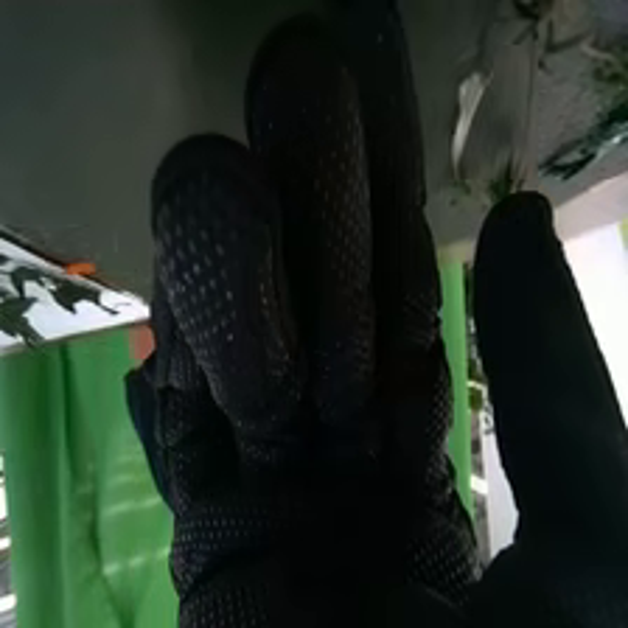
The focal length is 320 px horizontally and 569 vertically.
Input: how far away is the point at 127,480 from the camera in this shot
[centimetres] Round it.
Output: I'd say 122 centimetres.
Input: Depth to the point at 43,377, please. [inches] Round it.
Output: Roughly 46 inches.
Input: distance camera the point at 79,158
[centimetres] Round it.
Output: Looks like 12 centimetres.
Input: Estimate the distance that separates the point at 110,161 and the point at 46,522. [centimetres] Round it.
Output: approx 142 centimetres
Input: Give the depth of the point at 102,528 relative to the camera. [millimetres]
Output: That's 1191 millimetres.
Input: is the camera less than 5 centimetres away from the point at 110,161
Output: No
